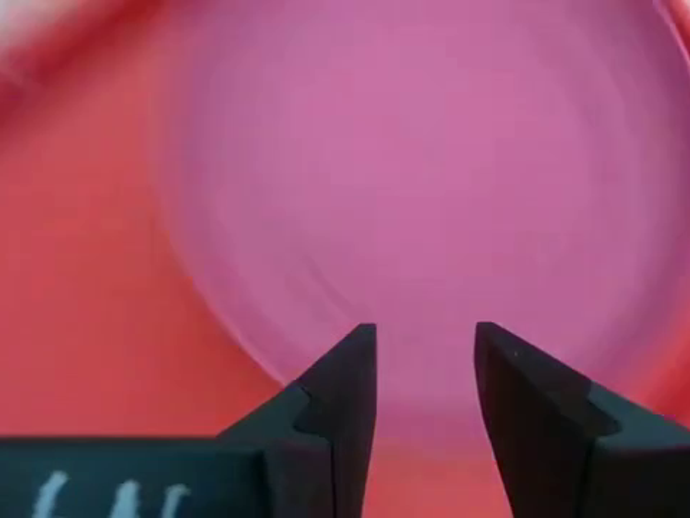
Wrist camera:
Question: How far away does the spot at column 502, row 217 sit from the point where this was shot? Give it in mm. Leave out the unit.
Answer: 228

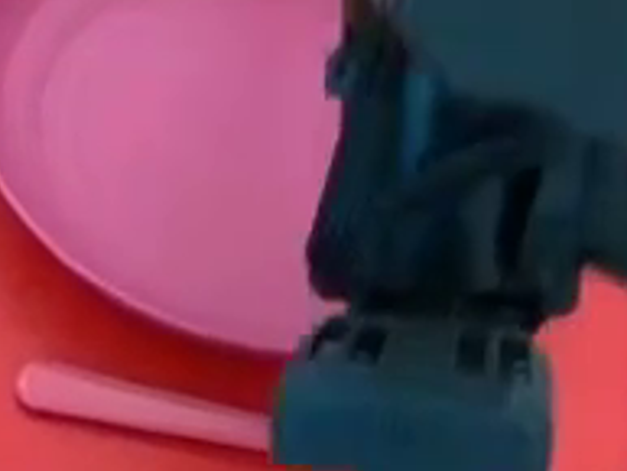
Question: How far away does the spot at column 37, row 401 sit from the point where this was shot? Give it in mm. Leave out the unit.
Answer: 370

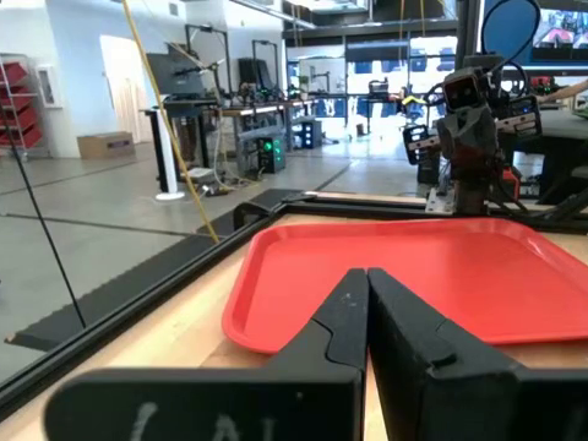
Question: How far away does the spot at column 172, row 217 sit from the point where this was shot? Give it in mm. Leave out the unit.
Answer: 3344

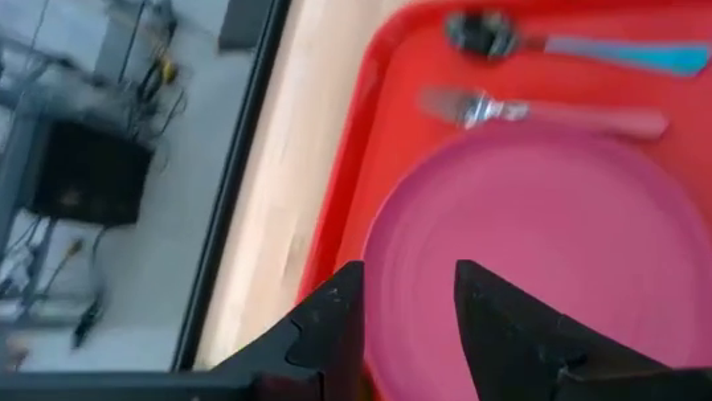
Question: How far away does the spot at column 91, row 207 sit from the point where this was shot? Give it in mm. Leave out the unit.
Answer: 2135

